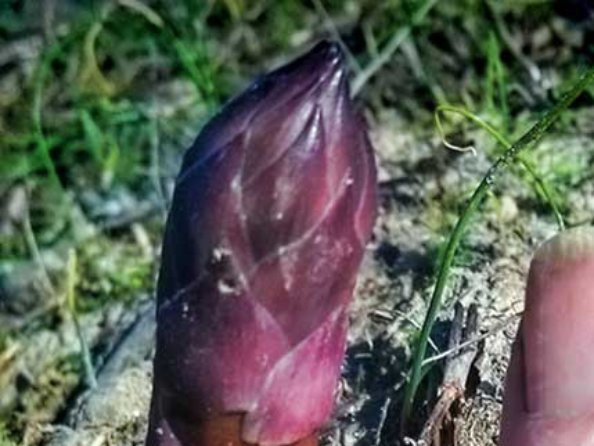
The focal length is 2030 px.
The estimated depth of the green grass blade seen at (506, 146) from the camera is 9.7 inches.
